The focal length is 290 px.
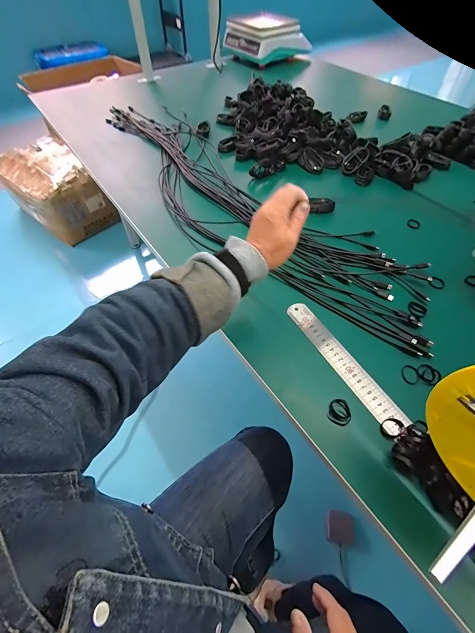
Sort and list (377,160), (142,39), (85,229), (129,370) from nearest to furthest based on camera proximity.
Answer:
(129,370)
(377,160)
(142,39)
(85,229)

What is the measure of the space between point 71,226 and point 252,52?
1.341 metres

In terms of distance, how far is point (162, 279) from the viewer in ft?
1.099

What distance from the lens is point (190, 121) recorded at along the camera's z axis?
97.4cm

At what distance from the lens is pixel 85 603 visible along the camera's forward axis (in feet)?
0.441

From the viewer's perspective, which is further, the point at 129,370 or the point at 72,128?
the point at 72,128

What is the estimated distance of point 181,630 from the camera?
0.169 metres

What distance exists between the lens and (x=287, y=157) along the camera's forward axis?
81.1 centimetres

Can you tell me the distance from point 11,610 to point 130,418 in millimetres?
453

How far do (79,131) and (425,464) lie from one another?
121.7 centimetres

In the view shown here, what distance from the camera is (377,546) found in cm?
87.9

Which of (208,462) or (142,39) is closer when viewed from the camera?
(208,462)

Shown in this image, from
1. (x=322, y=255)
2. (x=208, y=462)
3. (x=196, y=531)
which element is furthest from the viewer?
(x=322, y=255)

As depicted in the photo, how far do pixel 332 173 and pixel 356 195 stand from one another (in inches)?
3.89

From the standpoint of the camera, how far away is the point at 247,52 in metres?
1.378

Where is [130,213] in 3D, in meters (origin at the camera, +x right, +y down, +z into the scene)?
(-0.259, -0.250, 0.716)

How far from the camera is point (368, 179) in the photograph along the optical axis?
2.484ft

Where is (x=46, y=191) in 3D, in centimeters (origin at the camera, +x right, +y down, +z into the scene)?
(-104.4, -68.2, 161.1)

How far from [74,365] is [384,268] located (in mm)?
523

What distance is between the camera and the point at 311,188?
2.521 feet

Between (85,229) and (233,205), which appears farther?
(85,229)

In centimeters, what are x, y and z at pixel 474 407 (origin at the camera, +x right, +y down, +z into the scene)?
(19.1, 7.3, 23.7)

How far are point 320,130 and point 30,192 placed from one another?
1690mm
